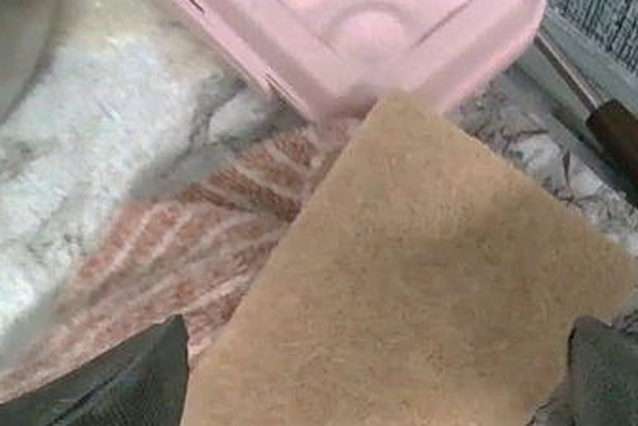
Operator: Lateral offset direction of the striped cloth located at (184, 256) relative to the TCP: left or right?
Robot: left
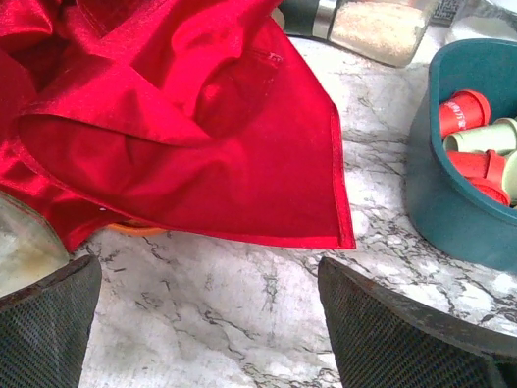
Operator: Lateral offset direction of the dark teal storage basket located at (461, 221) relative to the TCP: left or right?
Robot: right
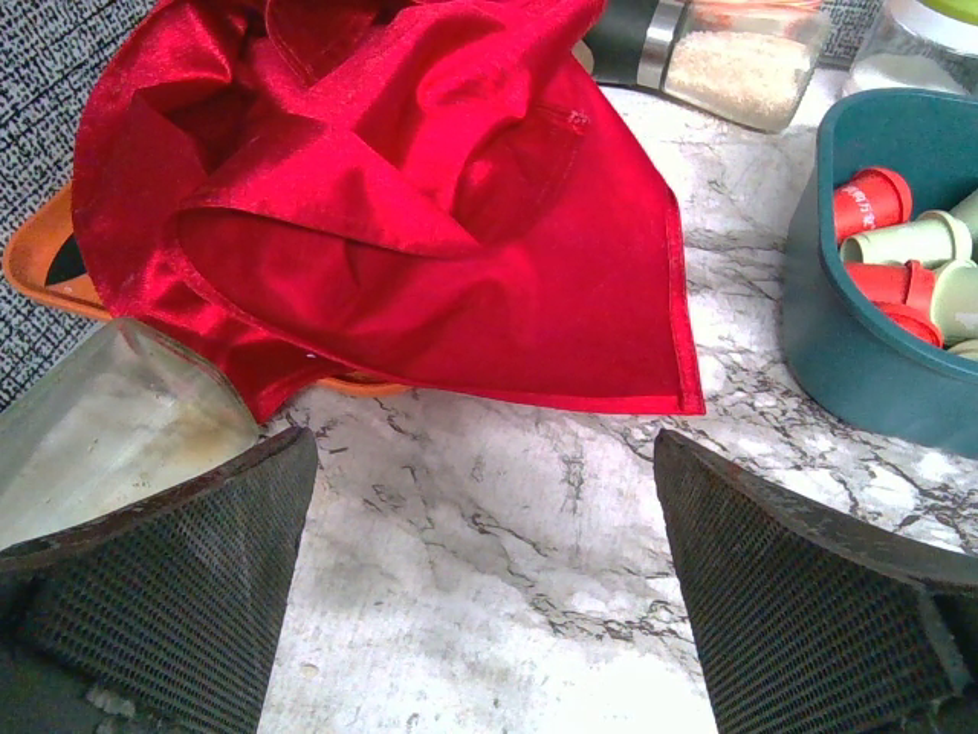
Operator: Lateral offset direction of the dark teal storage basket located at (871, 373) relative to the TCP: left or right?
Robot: right
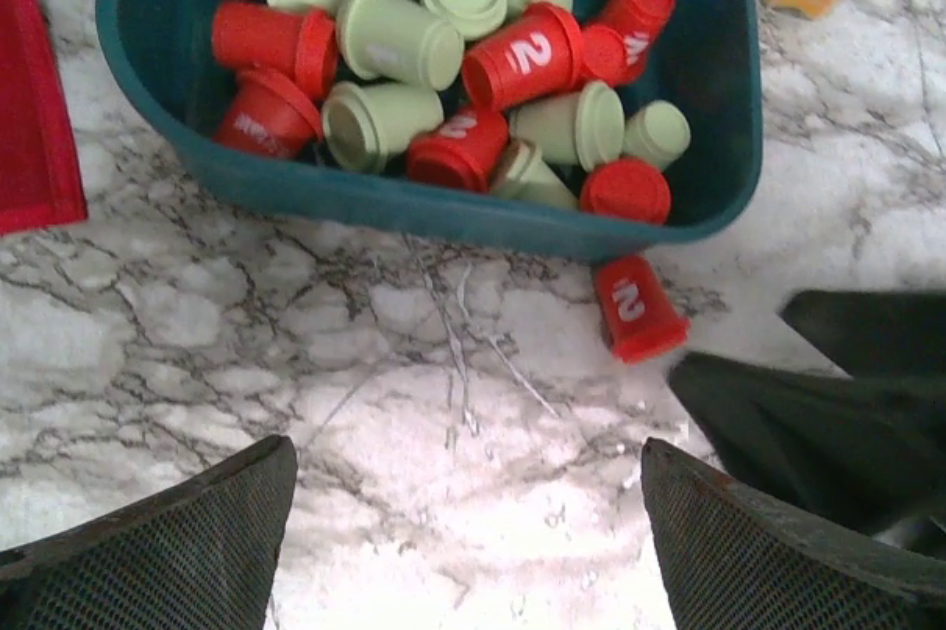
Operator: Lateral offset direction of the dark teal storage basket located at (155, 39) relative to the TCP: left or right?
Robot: left
